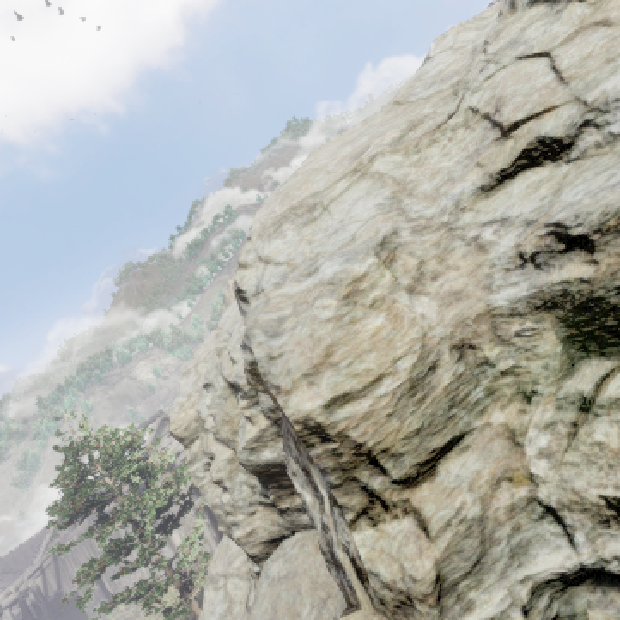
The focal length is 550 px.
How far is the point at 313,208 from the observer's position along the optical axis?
4.05 m

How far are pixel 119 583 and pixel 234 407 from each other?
114 feet

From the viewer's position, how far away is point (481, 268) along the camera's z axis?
9.85ft

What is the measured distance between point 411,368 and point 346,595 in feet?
5.34

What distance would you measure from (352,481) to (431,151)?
88.7 inches

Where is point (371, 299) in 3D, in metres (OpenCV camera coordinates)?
(0.36, -0.07, 3.12)

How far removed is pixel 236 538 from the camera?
31.4 feet

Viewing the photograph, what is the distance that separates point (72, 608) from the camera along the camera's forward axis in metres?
42.5

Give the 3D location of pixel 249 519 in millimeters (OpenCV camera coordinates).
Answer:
(-850, 3176, 9365)

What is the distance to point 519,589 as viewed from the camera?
9.02 feet

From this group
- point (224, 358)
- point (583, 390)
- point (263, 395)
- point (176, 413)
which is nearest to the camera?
point (583, 390)

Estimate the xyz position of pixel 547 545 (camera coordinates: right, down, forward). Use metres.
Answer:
(1.15, 1.11, 2.71)

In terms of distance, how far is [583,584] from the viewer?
2776 mm

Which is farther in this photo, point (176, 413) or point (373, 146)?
point (176, 413)

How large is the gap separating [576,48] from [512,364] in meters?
1.87

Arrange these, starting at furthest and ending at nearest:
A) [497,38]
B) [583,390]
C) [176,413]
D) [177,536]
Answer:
[177,536]
[176,413]
[497,38]
[583,390]

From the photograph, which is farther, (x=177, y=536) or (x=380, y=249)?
(x=177, y=536)

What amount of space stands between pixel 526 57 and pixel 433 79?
1.19 m

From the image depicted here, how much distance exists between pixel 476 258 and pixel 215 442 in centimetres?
794

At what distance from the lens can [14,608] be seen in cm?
5825

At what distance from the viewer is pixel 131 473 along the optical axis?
18454mm

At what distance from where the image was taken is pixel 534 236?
266cm
